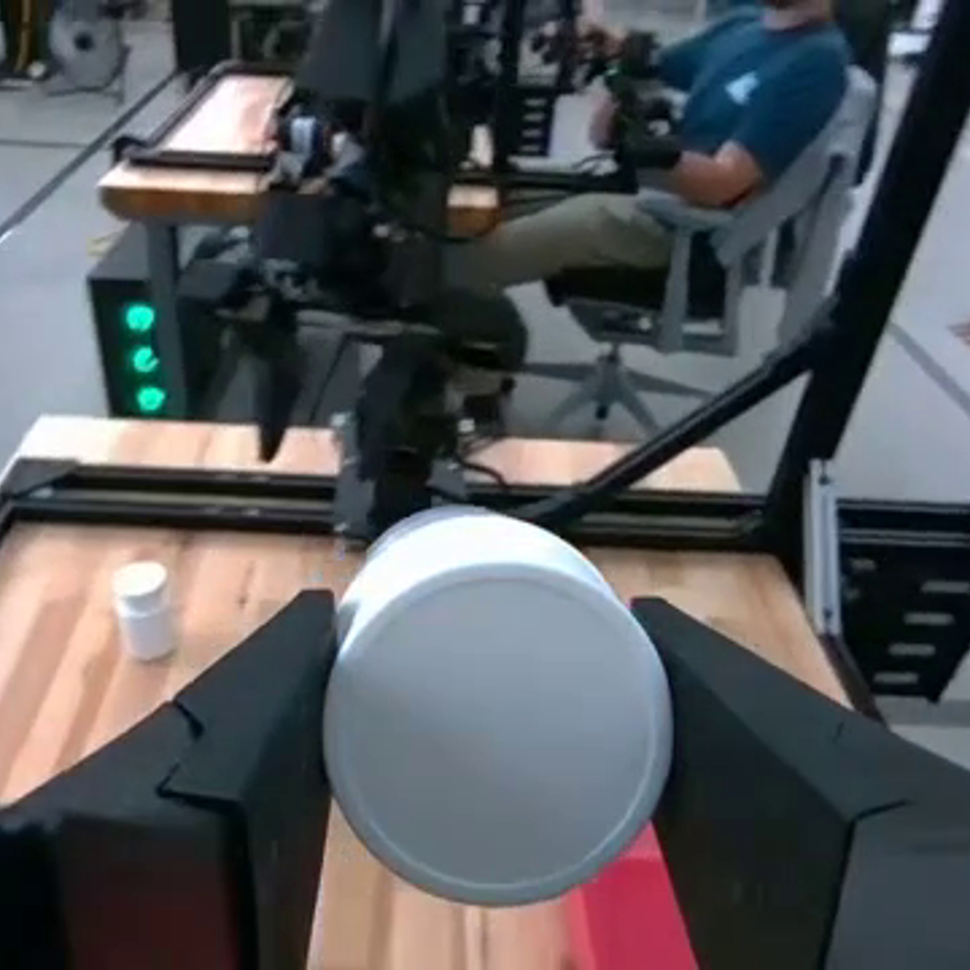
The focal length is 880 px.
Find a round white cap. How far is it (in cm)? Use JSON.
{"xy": [497, 696], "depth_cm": 8.5}
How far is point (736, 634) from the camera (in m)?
0.75
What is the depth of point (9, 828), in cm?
3.5
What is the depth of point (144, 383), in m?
2.32
